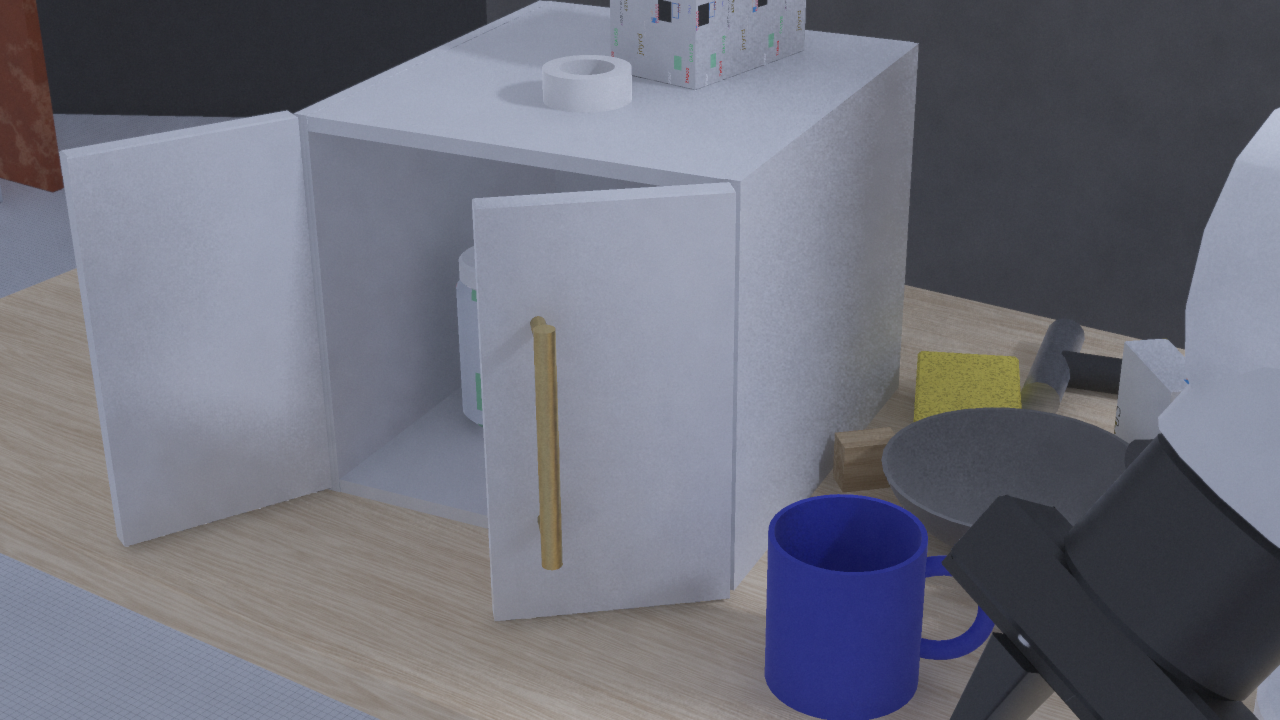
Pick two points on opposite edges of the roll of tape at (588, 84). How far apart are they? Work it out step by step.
True size ≈ 4.9 cm
Opposite edges: (543, 84), (631, 84)
Size in pixels = 631 - 543 = 88 px
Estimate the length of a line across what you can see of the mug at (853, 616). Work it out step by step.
True size ≈ 11.3 cm
Opposite edges: (778, 512), (911, 697)
Size in pixels = √((911 - 778)² + (697 - 512)²) = 228 px
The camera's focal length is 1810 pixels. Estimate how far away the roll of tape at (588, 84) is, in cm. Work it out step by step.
Depth = focal length · true size / size in pixels = 1810 · 4.9 / 88 = 100.8 cm
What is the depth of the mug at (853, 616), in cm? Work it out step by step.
Depth = focal length · true size / size in pixels = 1810 · 11.3 / 228 = 89.7 cm
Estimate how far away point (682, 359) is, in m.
0.924
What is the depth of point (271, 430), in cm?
107.0
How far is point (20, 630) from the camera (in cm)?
239.5
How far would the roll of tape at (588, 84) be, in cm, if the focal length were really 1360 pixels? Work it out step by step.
Depth = focal length · true size / size in pixels = 1360 · 4.9 / 88 = 75.7 cm
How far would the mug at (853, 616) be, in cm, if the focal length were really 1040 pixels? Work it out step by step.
Depth = focal length · true size / size in pixels = 1040 · 11.3 / 228 = 51.5 cm
